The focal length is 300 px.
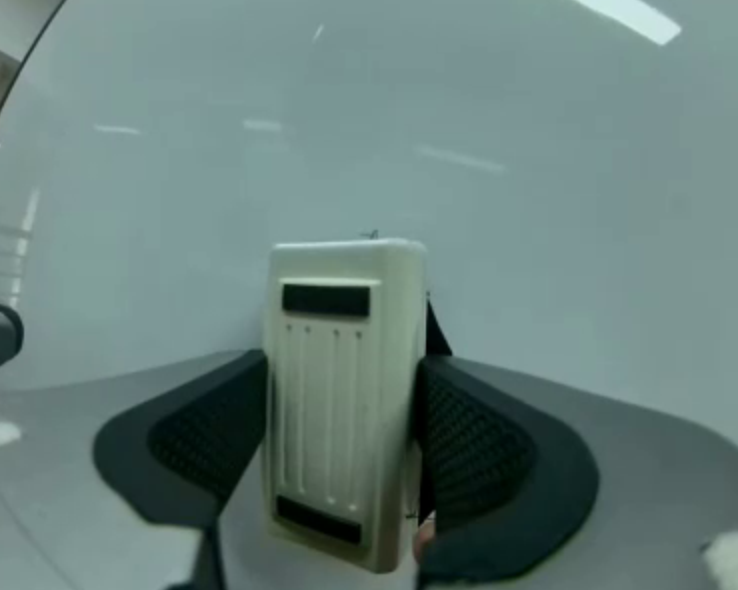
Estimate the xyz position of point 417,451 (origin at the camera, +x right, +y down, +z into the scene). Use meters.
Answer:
(0.016, 0.053, 0.103)

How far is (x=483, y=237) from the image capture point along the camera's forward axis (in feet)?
0.473

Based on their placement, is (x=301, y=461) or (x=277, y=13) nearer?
(x=301, y=461)

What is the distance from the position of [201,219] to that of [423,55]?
0.566 ft

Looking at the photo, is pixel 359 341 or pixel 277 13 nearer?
pixel 359 341

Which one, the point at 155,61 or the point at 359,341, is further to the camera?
the point at 155,61

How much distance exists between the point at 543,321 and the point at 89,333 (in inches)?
11.48

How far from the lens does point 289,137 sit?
0.511ft

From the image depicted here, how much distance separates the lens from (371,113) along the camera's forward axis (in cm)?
14.9

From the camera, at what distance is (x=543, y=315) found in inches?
5.65

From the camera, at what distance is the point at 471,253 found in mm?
145

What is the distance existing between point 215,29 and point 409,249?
9.93 inches

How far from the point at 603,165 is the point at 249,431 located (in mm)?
205

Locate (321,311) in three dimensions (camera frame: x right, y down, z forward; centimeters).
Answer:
(-1.5, 0.5, 9.8)

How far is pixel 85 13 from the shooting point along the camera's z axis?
0.627 ft

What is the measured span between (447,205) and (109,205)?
240mm

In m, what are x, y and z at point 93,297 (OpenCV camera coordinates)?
(-0.201, 0.015, 0.177)

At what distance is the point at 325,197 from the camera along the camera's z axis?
6.04 inches

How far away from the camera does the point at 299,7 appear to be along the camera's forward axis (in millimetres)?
153

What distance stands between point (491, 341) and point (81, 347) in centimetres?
27.5

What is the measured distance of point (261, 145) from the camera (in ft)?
0.519
